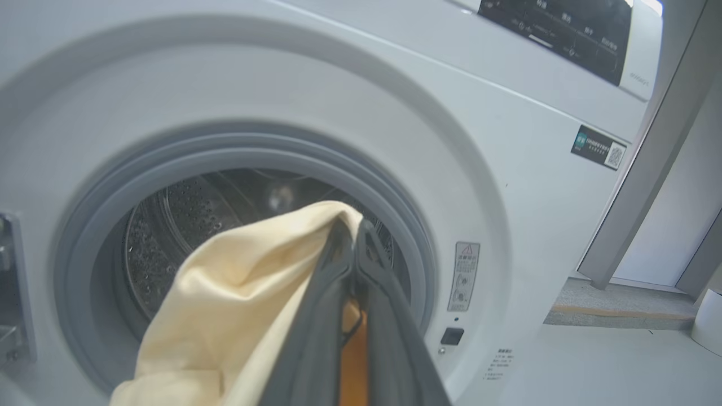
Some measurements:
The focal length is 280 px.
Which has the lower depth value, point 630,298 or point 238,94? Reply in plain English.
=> Of point 630,298 and point 238,94, the camera is closer to point 238,94.
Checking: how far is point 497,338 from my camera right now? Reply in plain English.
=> The estimated depth of point 497,338 from the camera is 298 millimetres.
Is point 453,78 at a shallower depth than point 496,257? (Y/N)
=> Y
